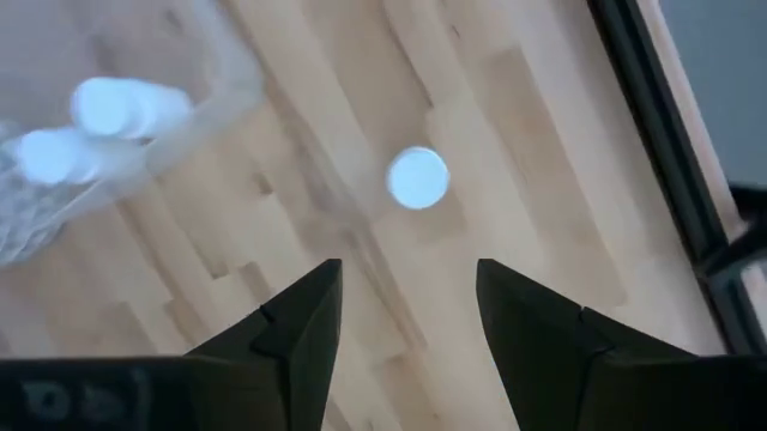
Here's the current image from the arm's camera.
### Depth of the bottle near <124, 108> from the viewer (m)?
0.246

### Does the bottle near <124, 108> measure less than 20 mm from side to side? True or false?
false

